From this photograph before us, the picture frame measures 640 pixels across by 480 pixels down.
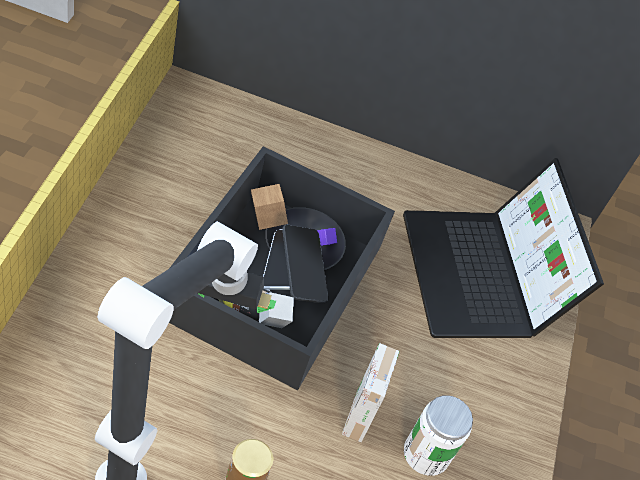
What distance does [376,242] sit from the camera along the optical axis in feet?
6.268

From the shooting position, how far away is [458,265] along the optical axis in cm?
205.9

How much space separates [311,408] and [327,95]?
0.756 meters

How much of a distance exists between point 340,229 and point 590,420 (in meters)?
1.176

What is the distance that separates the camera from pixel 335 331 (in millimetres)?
1908

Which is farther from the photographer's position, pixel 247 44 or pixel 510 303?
pixel 247 44

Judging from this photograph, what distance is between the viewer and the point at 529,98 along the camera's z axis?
80.96 inches

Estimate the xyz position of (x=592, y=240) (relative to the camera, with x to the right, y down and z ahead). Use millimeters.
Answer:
(887, 2, 3211)

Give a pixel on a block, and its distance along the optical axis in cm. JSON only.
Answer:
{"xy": [279, 312], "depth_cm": 175.0}

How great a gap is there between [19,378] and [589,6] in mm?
1245

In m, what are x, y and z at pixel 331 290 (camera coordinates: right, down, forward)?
(0.023, 0.101, 1.964)

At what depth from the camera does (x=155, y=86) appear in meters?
2.201

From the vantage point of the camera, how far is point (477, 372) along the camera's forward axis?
191.6cm

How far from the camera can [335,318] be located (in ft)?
6.038

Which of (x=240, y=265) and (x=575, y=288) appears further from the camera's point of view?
(x=575, y=288)

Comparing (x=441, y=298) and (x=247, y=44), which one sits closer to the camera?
(x=441, y=298)

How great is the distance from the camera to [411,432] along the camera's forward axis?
5.715 feet

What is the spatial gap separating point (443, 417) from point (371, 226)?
48.8cm
